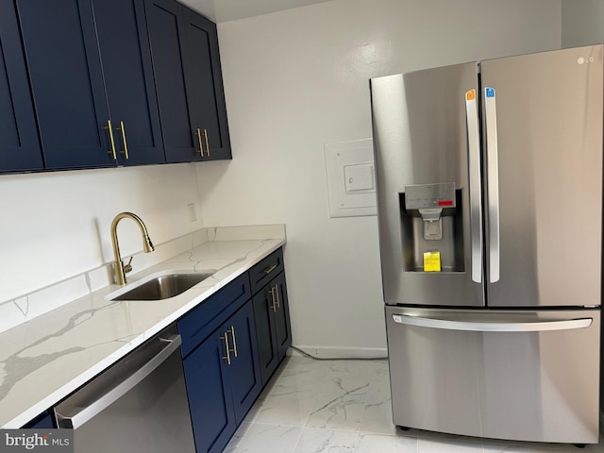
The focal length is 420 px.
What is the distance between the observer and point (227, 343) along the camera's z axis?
6.57ft

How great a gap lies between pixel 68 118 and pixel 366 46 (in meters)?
1.71

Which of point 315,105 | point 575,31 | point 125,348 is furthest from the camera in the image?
point 315,105

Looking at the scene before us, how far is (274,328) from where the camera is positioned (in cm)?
262

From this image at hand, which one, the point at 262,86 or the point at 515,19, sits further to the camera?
the point at 262,86

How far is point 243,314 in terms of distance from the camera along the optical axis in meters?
2.19

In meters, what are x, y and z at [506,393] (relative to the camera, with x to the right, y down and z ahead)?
(0.89, 0.73, 1.85)

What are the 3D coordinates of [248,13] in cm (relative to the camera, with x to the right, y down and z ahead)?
(-32, -130, 258)

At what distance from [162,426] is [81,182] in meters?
1.15

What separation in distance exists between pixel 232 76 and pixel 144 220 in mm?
1090

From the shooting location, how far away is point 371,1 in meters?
2.46

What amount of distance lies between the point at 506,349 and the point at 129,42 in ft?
6.88

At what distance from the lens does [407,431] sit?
82.7 inches

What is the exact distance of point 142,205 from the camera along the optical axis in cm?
237

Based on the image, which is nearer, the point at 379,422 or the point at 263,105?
the point at 379,422

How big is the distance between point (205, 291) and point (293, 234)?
112 cm

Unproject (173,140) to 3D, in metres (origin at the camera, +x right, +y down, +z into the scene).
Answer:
(-0.65, -0.44, 2.14)

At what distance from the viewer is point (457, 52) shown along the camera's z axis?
2.40 meters

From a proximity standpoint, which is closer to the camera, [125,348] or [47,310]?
[125,348]

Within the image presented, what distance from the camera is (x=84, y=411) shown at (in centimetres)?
116

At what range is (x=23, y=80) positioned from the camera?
52.2 inches

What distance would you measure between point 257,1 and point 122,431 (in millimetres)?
2217

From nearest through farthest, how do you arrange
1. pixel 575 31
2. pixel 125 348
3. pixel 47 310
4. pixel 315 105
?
pixel 125 348 < pixel 47 310 < pixel 575 31 < pixel 315 105
